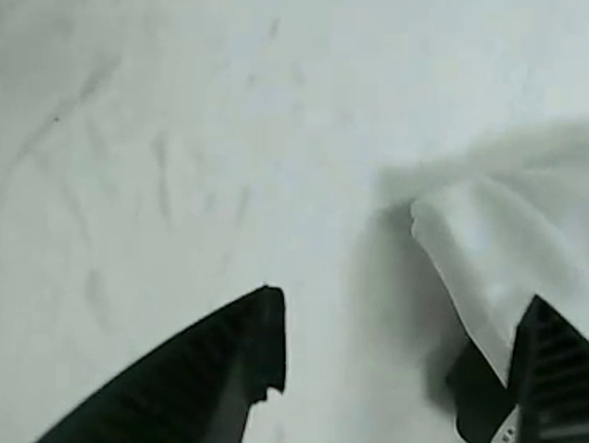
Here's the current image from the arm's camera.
- depth of the table at (37, 69): 29.8 centimeters
- the spot at pixel (100, 102) depth estimate: 30.0 centimeters
- the spot at pixel (96, 335) camera distance: 29.5 centimeters
- the spot at pixel (350, 221) depth value: 30.6 centimeters
- the spot at pixel (343, 345) depth from viewpoint: 30.3 centimeters
- depth of the spot at pixel (50, 207): 29.6 centimeters
